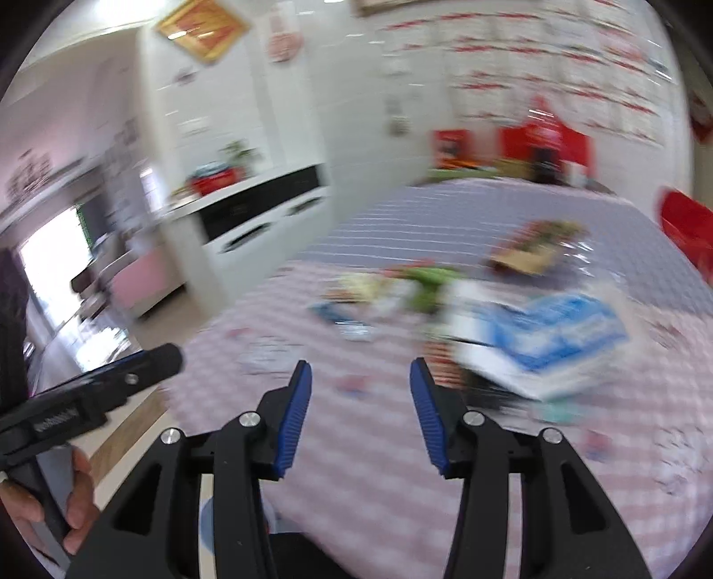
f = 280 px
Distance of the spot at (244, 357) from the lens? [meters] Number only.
0.285

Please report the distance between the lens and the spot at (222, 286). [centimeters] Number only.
110.1

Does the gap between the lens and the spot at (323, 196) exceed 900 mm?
Yes.

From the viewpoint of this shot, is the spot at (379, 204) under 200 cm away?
Yes.

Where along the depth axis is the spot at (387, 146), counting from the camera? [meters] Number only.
1.290

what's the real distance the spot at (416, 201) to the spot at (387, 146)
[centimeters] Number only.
79.0

